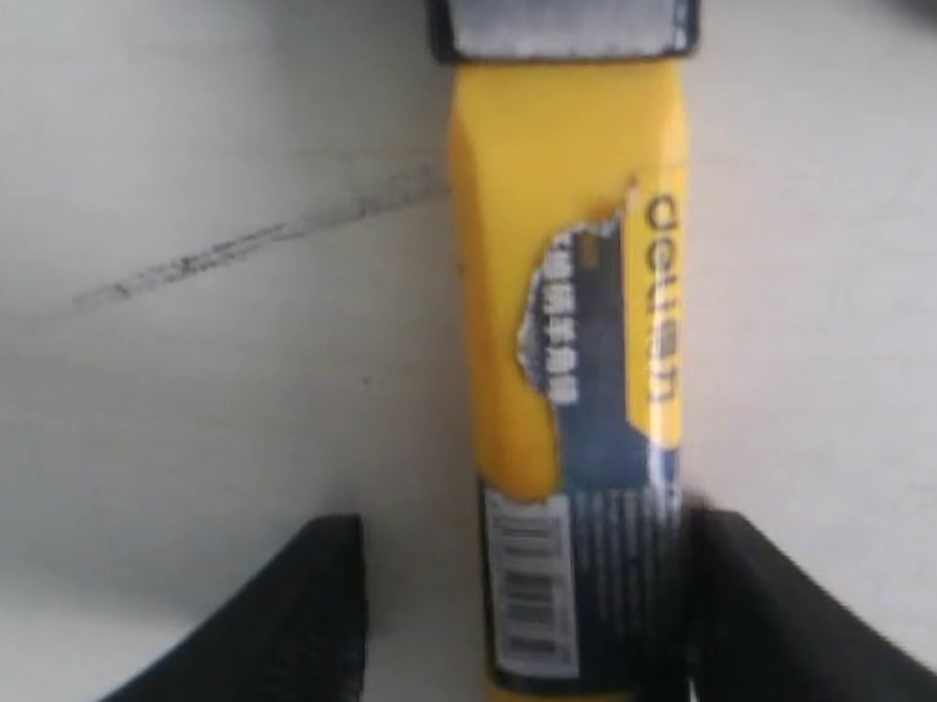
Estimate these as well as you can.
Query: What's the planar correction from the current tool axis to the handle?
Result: 0.1 inches right / 2.3 inches up
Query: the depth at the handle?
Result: 3.4 inches
